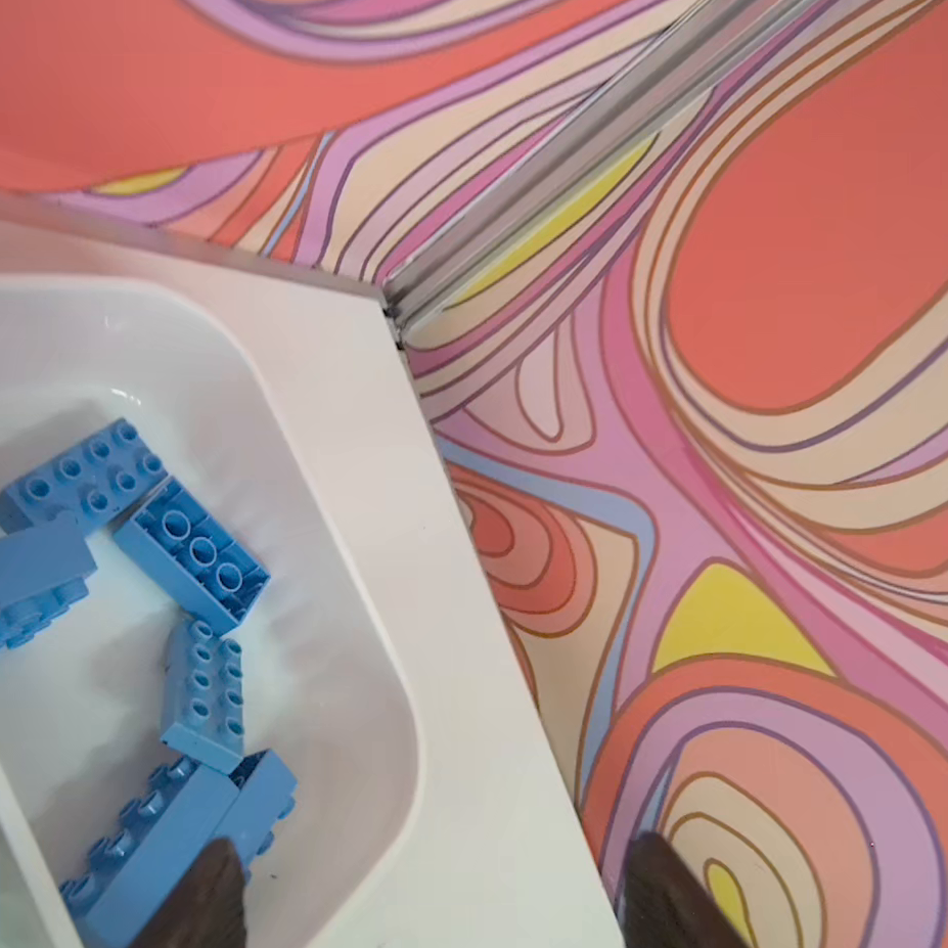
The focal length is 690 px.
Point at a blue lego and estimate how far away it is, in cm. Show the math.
Position in the image: (169, 536)
Endpoints: (139, 504), (247, 612)
Size in pixels = √((247 − 139)² + (612 − 504)²) = 153 px
Physical size ≈ 6.6 cm
Depth = focal length × physical size ÷ size in pixels = 690 × 6.6 ÷ 153 = 29.8 cm
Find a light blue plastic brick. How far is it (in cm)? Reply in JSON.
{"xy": [101, 476], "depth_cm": 28.9}
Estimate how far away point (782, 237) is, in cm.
44.1
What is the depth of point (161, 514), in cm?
30.3
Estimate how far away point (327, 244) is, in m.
0.521
